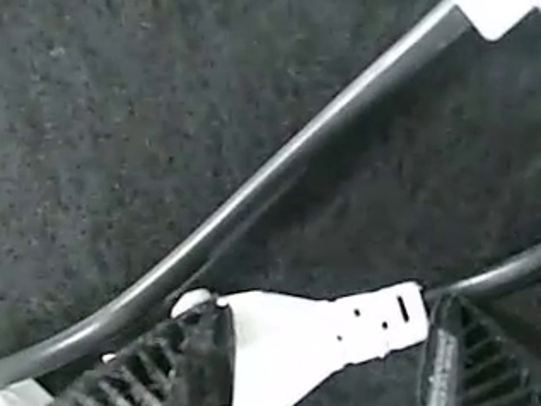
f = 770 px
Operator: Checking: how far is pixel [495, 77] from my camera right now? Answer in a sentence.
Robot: Pixel [495, 77] sits about 0.103 m away.
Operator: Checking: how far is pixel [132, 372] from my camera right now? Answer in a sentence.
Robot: I'd estimate 0.108 m.
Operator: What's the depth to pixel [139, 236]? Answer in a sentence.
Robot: The camera is 0.123 m from pixel [139, 236].
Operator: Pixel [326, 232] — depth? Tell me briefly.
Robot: 0.115 m from the camera.
